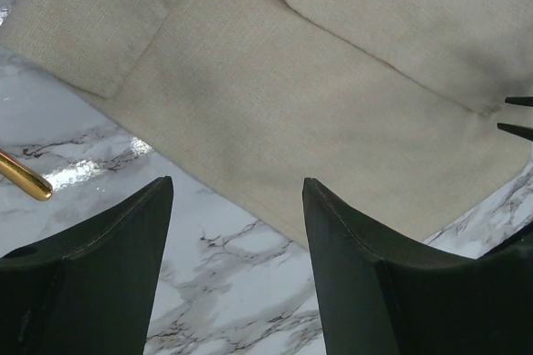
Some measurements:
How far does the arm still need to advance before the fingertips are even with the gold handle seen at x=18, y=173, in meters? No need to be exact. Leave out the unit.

0.03

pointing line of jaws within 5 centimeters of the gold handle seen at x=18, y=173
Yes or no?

No.

